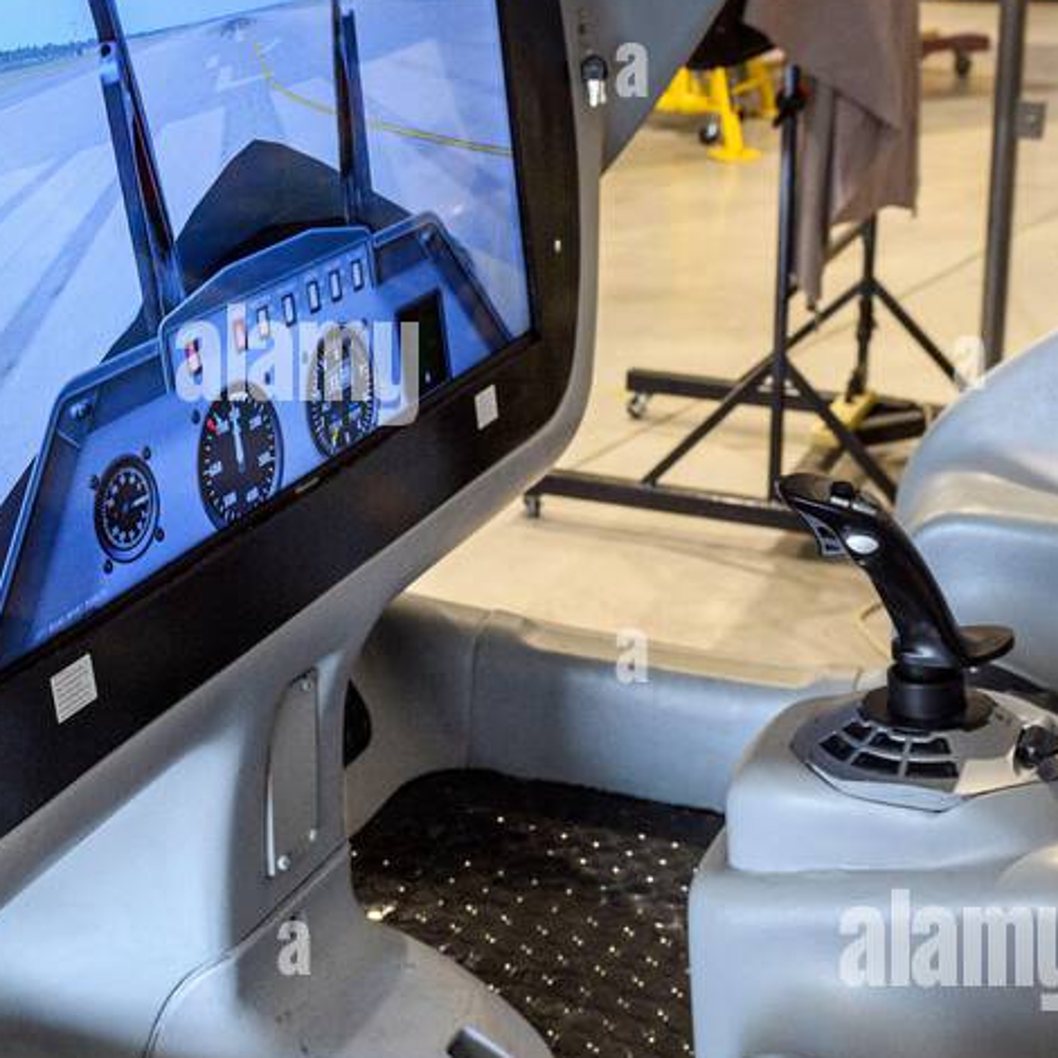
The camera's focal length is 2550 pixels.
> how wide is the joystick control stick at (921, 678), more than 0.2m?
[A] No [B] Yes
[A]
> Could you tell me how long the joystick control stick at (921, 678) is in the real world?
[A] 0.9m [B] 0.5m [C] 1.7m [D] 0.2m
[D]
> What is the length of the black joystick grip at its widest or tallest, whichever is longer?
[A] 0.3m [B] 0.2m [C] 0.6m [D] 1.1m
[B]
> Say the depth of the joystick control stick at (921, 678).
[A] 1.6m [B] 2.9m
[A]
